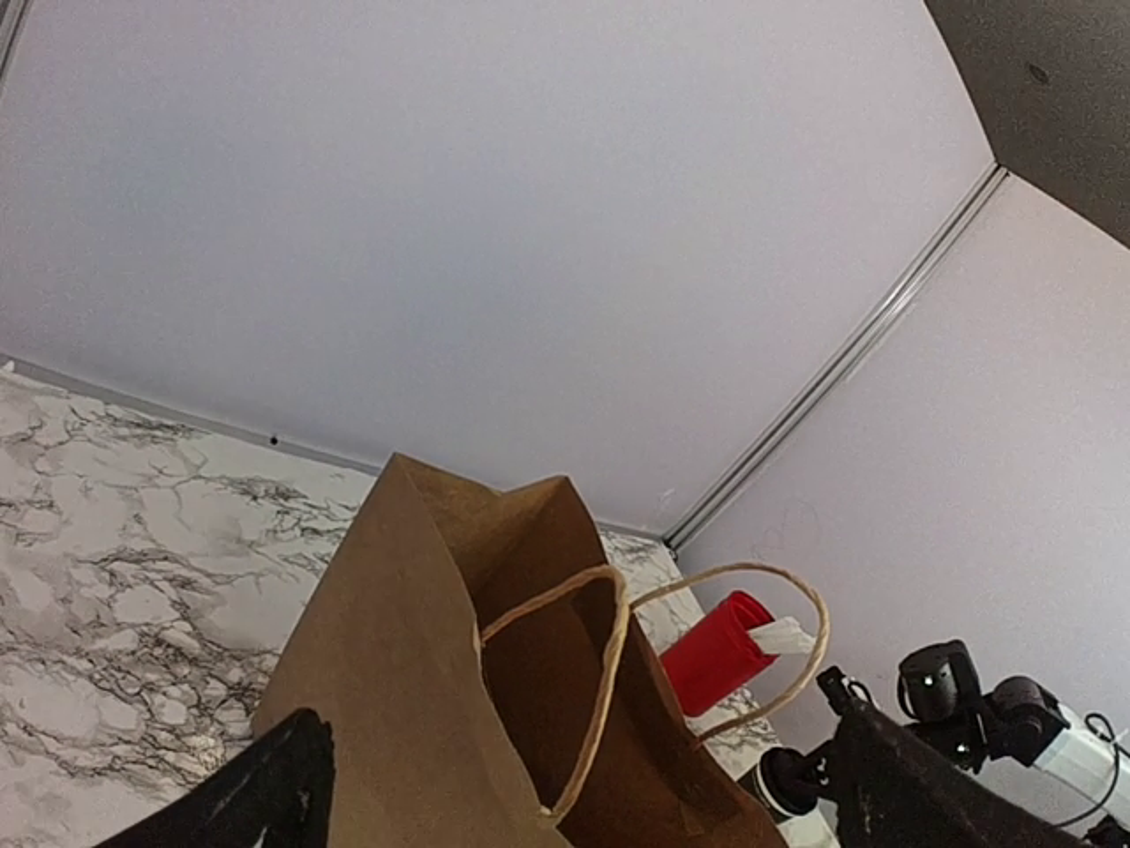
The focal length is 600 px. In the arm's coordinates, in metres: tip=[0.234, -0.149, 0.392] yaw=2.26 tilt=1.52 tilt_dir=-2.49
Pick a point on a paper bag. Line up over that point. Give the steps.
Paper bag: pixel (456, 741)
Going straight down, the gripper lands: below the image
Gap right in the image ≈ 0.032 m
Gap up in the image ≈ 0.076 m
Image right, in the arm's axes = (cos(yaw), sin(yaw)) = (cos(2.26), sin(2.26)) = (-0.636, 0.772)
Image up, in the arm's axes = (-sin(yaw), cos(yaw)) = (-0.772, -0.636)
Move = gap right × image right + gap up × image up = 0.032 × (-0.636, 0.772) + 0.076 × (-0.772, -0.636) = (-0.079, -0.024) m
Goal = tip + move = (0.234, -0.149) + (-0.079, -0.024) = (0.155, -0.173) m
Distance to move = √((-0.079)² + (-0.024)²) = 0.083 m
Lined up before the move (within 0.02 m)? 0.083 ≥ 0.02, so no
